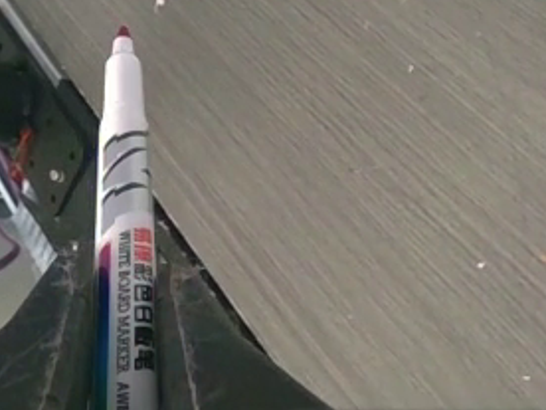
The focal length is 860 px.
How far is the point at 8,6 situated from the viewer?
0.672m

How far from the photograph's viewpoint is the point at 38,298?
4.65 inches

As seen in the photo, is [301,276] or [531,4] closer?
[531,4]

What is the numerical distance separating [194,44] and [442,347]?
0.759ft

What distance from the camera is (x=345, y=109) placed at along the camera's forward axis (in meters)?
0.438

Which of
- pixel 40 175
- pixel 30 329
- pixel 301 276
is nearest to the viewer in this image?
pixel 30 329

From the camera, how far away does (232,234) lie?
0.498 m

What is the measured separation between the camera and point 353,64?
433 mm

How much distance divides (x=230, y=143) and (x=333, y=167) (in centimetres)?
7.7

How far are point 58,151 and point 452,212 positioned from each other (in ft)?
1.035

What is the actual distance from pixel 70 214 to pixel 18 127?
0.266 ft

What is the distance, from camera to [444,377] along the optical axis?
40.3cm

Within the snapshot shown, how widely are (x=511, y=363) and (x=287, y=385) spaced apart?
0.307 metres

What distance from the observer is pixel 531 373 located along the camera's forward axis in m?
0.374

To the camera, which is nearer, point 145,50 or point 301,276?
point 301,276

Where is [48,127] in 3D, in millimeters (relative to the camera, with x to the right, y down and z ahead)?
(-166, -57, 616)

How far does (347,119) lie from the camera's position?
0.436 metres

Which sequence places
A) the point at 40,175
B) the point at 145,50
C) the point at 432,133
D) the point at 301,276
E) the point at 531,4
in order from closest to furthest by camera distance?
the point at 531,4
the point at 432,133
the point at 301,276
the point at 145,50
the point at 40,175

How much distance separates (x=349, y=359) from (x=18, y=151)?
328 millimetres

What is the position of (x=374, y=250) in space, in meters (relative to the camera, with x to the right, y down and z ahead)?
(0.047, 0.022, 0.427)

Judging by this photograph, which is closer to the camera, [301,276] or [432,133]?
[432,133]

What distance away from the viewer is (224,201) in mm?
500

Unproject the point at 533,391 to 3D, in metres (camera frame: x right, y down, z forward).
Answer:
(0.105, 0.076, 0.374)
